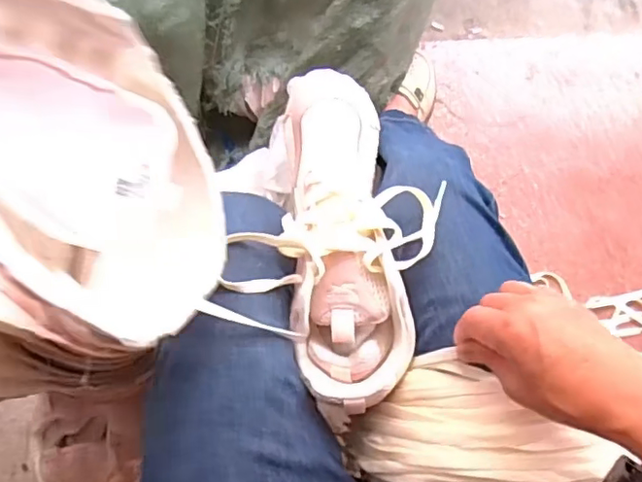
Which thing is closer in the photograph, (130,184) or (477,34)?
(130,184)

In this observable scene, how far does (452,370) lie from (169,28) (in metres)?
0.55

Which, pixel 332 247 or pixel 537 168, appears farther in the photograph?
pixel 537 168

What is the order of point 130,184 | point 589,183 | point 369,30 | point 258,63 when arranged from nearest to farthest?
point 130,184 → point 369,30 → point 258,63 → point 589,183

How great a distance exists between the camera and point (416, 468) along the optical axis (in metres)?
0.41

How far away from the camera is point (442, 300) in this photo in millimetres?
428

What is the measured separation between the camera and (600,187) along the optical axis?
2.931 ft

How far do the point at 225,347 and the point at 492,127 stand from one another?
64.3 cm

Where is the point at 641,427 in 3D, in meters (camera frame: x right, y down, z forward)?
(0.163, 0.095, 0.295)

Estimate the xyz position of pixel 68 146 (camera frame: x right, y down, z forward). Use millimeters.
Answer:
(-119, -45, 284)

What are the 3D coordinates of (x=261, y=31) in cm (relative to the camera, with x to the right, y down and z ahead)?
(-7.7, -27.5, 77.9)

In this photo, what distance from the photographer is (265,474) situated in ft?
1.28

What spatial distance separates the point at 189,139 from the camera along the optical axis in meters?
0.36

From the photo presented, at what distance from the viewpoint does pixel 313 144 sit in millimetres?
451

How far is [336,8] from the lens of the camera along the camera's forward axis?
2.279 feet

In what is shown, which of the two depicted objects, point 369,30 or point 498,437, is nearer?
point 498,437

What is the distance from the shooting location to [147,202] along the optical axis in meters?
0.33

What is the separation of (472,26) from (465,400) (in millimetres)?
732

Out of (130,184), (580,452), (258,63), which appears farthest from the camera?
(258,63)

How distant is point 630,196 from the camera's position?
35.00 inches

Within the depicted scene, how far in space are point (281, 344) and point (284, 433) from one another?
0.199ft

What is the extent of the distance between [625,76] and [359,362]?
761 millimetres

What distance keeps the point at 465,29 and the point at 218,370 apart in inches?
30.11
